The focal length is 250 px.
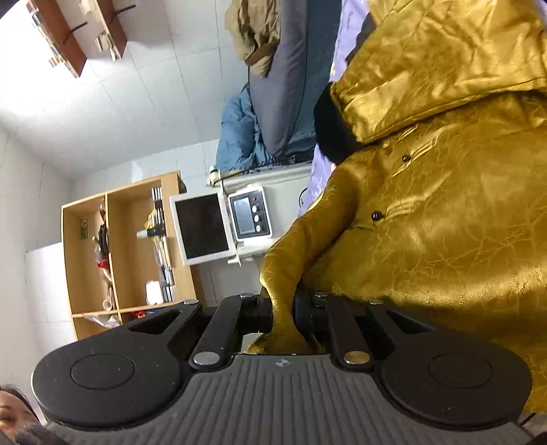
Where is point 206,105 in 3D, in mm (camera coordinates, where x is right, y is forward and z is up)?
(-642, 1947, 989)

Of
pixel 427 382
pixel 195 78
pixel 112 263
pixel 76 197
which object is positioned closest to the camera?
pixel 427 382

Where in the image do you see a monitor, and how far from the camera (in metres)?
[201, 229], 1.234 metres

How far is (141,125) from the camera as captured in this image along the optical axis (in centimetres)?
190.5

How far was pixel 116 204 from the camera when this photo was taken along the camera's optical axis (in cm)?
131.3

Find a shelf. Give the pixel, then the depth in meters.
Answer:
[133,253], 1.340 meters

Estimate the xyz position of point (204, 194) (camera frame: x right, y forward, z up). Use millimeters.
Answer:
(-388, 1245, 142)

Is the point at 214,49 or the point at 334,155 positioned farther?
the point at 214,49

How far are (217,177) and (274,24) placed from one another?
2.393 ft

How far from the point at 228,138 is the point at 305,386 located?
1.769 metres

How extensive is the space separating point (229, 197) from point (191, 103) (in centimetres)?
119.1

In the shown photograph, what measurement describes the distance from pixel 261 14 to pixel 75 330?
72.92 inches

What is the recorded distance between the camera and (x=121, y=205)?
1.360 meters

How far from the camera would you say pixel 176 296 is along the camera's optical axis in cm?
119.9

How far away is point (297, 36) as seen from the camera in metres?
0.730

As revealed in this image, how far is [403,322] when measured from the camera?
0.075 m

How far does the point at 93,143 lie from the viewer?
1843 millimetres

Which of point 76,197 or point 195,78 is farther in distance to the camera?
point 76,197

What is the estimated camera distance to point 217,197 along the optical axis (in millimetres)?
1260
